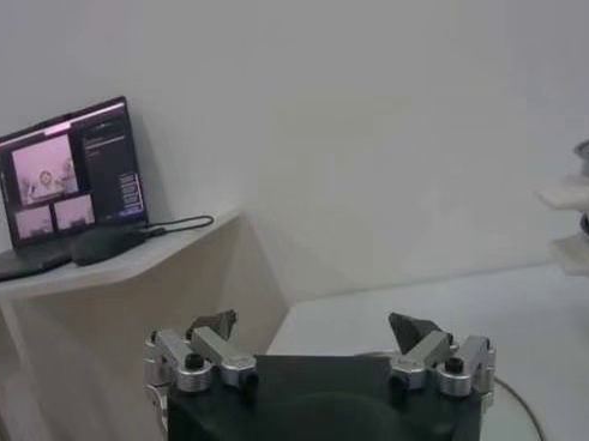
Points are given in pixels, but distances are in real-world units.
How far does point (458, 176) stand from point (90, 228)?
709 mm

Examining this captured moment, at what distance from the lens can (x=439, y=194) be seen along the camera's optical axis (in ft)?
2.18

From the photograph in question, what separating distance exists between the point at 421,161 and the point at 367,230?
5.95 inches

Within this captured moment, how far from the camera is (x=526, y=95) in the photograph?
60.3 cm

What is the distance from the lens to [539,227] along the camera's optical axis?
2.081 ft

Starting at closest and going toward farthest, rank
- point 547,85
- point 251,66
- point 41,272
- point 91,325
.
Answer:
1. point 41,272
2. point 547,85
3. point 251,66
4. point 91,325

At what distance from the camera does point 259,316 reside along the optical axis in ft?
2.61

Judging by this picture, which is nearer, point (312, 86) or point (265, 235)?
point (312, 86)

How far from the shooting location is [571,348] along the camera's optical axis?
1.401 feet

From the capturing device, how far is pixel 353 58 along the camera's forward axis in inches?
25.87

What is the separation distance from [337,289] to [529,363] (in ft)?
1.20

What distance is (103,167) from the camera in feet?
2.56

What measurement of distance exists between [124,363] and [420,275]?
691 mm

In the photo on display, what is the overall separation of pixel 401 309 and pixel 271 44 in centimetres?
49.7

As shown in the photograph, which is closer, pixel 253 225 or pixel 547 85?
pixel 547 85

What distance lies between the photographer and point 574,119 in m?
0.59

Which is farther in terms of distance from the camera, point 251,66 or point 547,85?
point 251,66

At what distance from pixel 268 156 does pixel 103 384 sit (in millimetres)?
681

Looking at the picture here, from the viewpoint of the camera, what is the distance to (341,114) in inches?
26.76

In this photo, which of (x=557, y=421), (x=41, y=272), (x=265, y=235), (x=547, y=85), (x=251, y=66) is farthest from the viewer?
(x=265, y=235)

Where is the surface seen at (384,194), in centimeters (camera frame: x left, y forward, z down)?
(-15.7, 68.8, -4.5)

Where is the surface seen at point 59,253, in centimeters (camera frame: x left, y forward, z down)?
(35.6, 59.6, 5.0)

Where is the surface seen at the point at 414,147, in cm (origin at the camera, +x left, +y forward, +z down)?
(-20.2, 66.0, -12.1)
